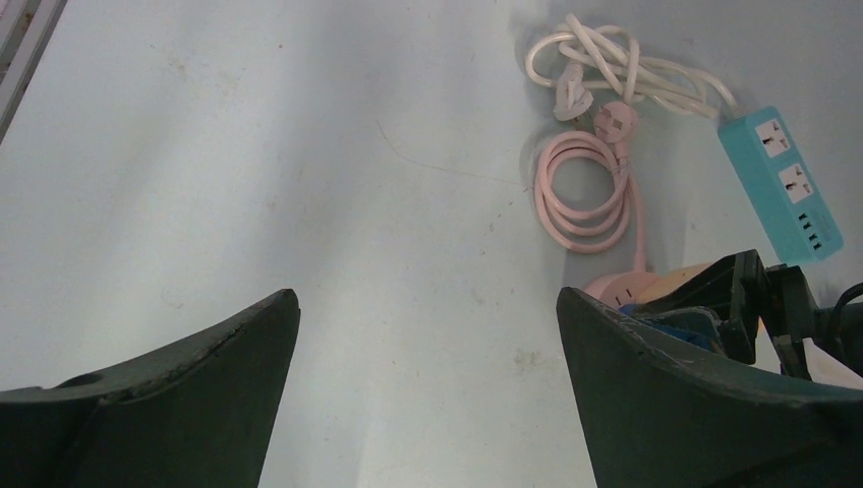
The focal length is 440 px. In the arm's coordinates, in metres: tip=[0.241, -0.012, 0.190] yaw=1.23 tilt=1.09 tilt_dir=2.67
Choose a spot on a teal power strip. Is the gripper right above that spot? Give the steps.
Teal power strip: pixel (786, 198)
Spot straight below the gripper: (368, 315)
Error right in the image: about 0.395 m
Error up in the image: about 0.113 m
Image right, in the arm's axes = (cos(yaw), sin(yaw)) = (cos(1.23), sin(1.23)) = (0.334, 0.942)
Image up, in the arm's axes = (-sin(yaw), cos(yaw)) = (-0.942, 0.334)
Move = error right * image right + error up * image up = 0.395 * (0.334, 0.942) + 0.113 * (-0.942, 0.334) = (0.025, 0.410) m
New position = tip + move = (0.241, -0.012) + (0.025, 0.410) = (0.266, 0.398) m
Length of the move = sqrt(0.025^2 + 0.410^2) = 0.411 m
Lined up (within 0.02 m)? 0.411 >= 0.02, so no
